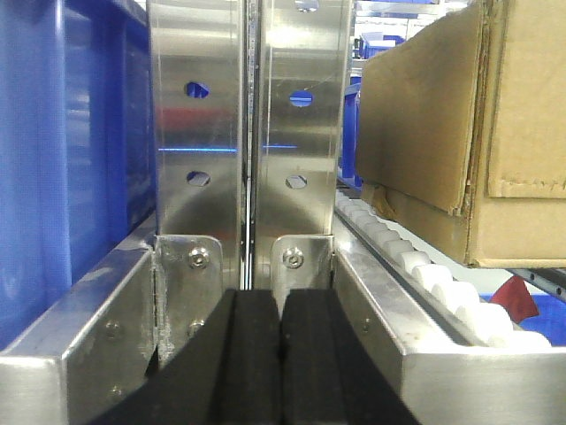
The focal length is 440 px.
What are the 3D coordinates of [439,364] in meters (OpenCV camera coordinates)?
(0.038, 0.039, 0.100)

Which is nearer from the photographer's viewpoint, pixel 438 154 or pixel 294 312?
pixel 294 312

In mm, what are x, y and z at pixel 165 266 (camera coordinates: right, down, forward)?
(-60, 42, 247)

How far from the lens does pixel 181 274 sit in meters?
0.25

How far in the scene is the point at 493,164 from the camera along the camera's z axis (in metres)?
0.28

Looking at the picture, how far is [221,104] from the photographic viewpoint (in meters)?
0.23

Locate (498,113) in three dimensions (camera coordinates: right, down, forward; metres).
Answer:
(0.139, -0.049, 0.270)

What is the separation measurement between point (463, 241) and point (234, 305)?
0.815 ft

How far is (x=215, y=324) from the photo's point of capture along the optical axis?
8.5 centimetres

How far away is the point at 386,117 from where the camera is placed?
458mm

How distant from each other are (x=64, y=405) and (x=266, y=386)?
0.05 meters

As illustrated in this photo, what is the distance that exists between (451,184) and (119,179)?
22.5 centimetres

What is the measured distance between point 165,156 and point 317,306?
16.2 cm

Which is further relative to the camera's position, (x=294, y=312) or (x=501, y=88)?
(x=501, y=88)

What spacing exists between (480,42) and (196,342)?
0.873 feet

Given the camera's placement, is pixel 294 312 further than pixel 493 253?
No

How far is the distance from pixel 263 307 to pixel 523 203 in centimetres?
25.3

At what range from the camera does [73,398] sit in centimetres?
9.7

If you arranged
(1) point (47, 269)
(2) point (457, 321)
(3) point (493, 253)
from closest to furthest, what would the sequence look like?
(2) point (457, 321) < (1) point (47, 269) < (3) point (493, 253)

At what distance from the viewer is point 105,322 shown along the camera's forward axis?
133 millimetres

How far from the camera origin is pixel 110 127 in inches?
10.90

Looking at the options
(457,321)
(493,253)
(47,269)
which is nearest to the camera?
(457,321)

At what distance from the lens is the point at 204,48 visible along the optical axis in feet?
0.71
